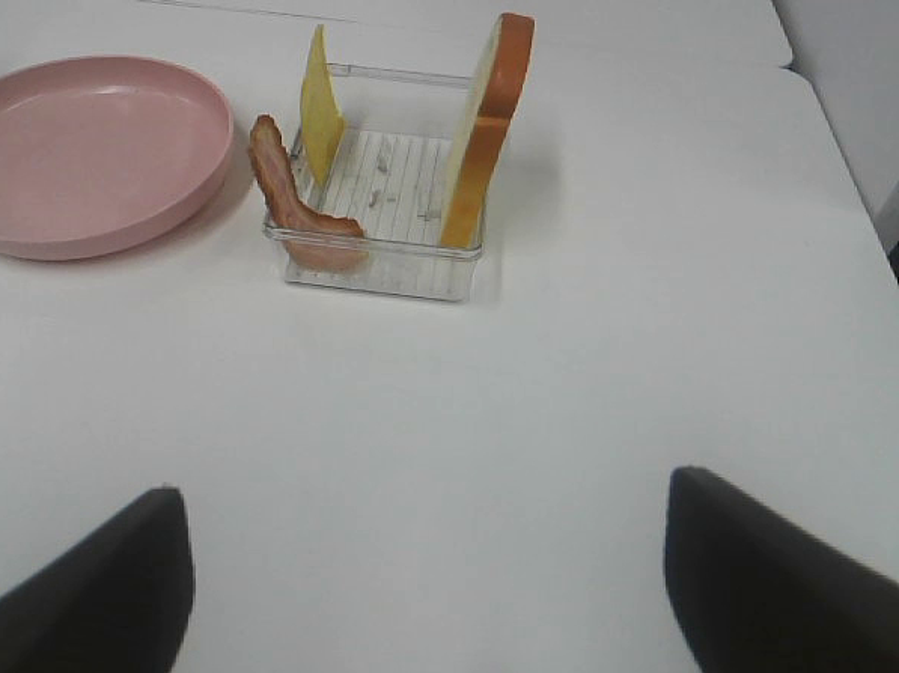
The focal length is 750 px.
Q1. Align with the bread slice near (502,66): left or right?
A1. right

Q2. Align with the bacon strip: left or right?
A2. left

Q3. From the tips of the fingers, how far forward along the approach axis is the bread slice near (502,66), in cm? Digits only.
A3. 34.0

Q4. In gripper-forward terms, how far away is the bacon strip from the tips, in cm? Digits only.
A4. 34.7

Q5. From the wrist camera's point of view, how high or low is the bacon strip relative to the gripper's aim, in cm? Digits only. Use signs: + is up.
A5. 1.4

